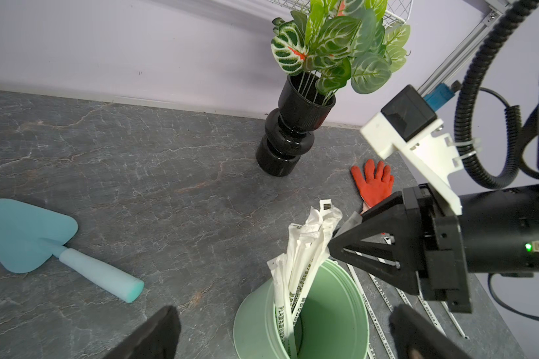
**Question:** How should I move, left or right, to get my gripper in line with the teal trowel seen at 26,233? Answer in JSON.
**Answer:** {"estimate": "left"}

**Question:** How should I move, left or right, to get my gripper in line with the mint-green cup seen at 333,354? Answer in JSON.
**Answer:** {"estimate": "right"}

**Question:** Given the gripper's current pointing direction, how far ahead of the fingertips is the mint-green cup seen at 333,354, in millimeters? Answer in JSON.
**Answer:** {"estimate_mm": 75}

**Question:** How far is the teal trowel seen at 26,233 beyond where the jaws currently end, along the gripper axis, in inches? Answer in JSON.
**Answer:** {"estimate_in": 6.3}

